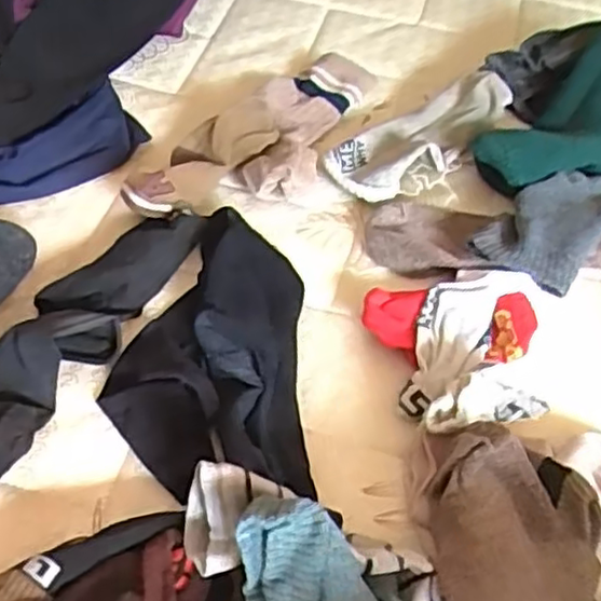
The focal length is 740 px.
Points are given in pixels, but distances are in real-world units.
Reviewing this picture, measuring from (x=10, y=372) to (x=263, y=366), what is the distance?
0.18m

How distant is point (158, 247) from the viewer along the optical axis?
1.838ft

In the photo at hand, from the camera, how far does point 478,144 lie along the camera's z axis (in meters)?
0.62

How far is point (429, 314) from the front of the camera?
548mm

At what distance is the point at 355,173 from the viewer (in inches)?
25.38

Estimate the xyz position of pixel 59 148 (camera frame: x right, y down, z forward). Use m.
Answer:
(-0.211, -0.133, 0.627)

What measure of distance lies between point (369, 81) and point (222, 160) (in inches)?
7.24

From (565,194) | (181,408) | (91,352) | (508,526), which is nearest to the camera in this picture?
(508,526)

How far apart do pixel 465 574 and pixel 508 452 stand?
72 mm

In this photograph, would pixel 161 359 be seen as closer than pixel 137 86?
Yes

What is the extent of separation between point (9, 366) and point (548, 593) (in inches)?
14.40

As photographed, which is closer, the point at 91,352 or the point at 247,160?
the point at 91,352

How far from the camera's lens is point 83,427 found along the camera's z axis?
0.51 metres

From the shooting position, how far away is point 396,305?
1.821 ft

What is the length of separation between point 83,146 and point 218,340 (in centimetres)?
24.1

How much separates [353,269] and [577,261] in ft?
0.55

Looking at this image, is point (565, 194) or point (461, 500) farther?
point (565, 194)

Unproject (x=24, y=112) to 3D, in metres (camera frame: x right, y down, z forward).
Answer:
(-0.243, -0.165, 0.625)

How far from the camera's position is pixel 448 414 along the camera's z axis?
18.64 inches

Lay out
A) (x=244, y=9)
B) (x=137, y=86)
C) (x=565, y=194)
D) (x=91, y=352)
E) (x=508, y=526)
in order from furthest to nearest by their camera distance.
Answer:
(x=244, y=9) > (x=137, y=86) > (x=565, y=194) > (x=91, y=352) > (x=508, y=526)

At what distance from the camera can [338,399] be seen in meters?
0.53

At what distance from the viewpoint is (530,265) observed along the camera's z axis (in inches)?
22.33

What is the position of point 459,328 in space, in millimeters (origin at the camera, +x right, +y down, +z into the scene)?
(114, 20, 547)
